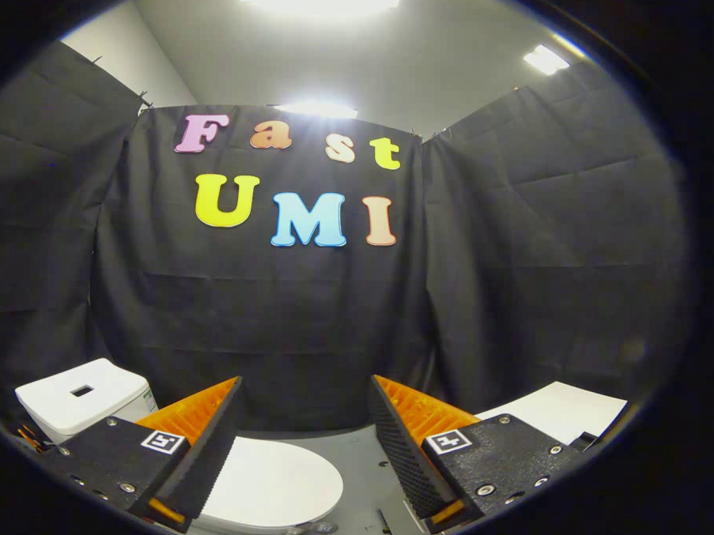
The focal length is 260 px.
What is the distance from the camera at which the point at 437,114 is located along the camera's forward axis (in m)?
2.757

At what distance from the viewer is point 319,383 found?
1.151m

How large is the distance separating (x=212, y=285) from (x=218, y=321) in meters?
0.192

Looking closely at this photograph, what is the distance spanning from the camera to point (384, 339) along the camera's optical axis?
1.291 meters

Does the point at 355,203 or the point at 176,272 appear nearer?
the point at 176,272

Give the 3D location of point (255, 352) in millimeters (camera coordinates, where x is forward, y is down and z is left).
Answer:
(1069, 456, 455)

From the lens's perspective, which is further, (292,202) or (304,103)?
(304,103)

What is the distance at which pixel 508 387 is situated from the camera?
759 millimetres

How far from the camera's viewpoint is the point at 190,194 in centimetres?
105.6

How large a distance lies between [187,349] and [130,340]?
30.3cm

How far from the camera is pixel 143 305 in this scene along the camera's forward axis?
0.886 meters

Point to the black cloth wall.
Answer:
(292, 325)

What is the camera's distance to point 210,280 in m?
1.047

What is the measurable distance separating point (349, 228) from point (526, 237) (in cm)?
84.1

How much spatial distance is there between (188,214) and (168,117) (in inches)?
31.87

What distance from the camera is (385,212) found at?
137.0 cm

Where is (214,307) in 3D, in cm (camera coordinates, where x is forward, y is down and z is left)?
(103.6, 20.8, 64.0)

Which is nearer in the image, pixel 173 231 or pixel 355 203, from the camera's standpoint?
pixel 173 231
